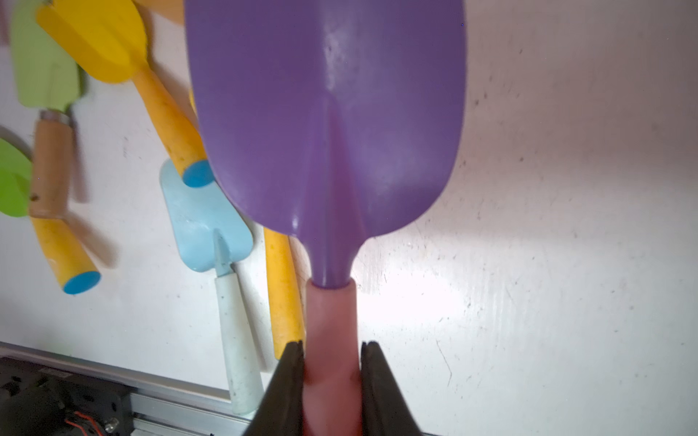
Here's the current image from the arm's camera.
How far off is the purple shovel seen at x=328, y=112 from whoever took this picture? 73 mm.
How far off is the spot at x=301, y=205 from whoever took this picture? 84 mm.
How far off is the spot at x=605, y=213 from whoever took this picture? 154 mm.
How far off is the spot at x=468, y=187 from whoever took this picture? 167 mm.
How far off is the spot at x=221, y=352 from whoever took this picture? 232 mm.
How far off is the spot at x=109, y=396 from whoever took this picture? 259 mm.
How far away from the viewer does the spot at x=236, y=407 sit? 190 mm.
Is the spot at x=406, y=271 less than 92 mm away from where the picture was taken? No.
